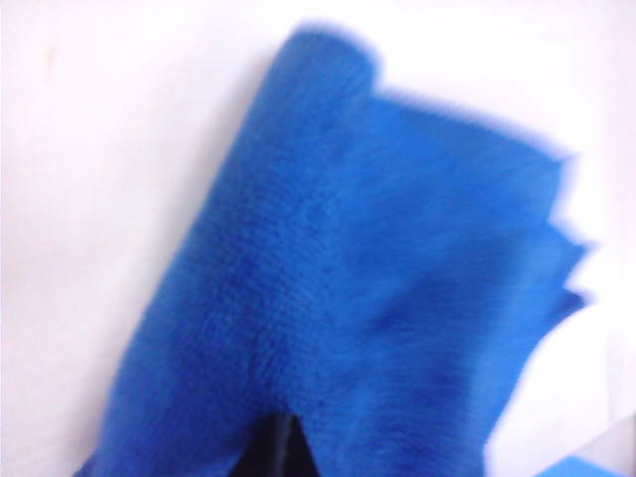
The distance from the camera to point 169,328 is 115 mm.
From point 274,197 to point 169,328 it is 43 mm.
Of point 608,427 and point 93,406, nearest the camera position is point 93,406.
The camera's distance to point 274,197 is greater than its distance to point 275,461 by 36 mm.
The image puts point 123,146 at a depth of 124 mm.
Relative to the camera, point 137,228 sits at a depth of 129 mm.
